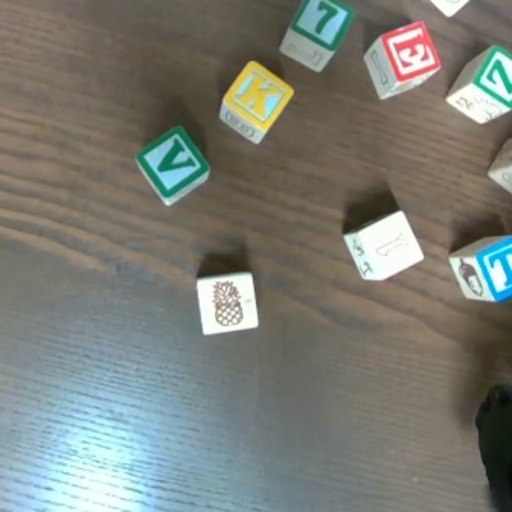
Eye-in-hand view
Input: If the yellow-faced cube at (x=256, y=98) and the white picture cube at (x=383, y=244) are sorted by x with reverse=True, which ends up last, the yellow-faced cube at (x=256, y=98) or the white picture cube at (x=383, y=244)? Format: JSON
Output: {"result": "the yellow-faced cube"}
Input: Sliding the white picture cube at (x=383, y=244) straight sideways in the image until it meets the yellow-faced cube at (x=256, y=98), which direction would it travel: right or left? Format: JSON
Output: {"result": "left"}
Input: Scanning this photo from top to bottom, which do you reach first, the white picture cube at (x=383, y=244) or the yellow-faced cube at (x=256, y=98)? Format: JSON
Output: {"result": "the yellow-faced cube"}
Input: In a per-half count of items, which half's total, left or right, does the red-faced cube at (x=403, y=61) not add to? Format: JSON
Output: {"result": "left"}
